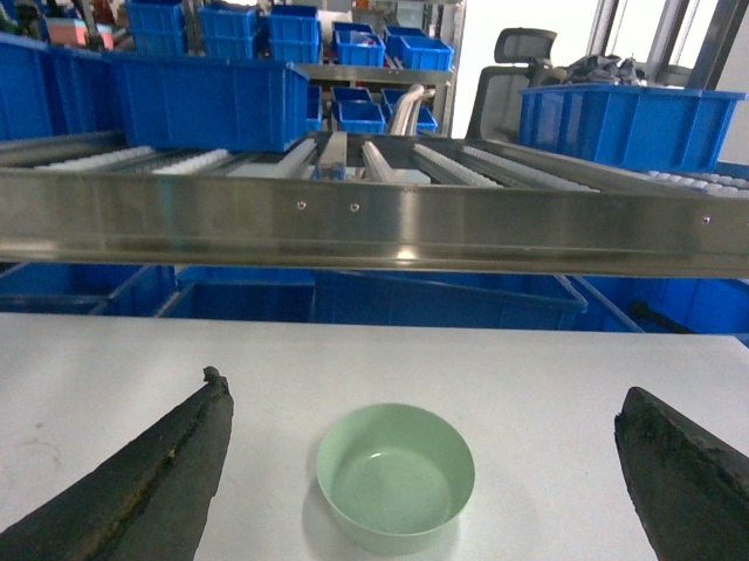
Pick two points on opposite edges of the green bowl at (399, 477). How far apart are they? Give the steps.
True size ~ 11.1 cm
Opposite edges: (351, 412), (437, 528)
Size in pixels = sqrt((437 - 351)**2 + (528 - 412)**2) = 144 px
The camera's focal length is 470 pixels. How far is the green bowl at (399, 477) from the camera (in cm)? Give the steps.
Depth = focal length * true size / size in pixels = 470 * 11.1 / 144 = 36.2 cm
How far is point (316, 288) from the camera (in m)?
0.838
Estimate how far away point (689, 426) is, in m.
0.085
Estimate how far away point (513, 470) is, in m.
0.409
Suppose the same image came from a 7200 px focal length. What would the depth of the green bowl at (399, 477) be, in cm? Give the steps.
Depth = focal length * true size / size in pixels = 7200 * 11.1 / 144 = 555.0 cm
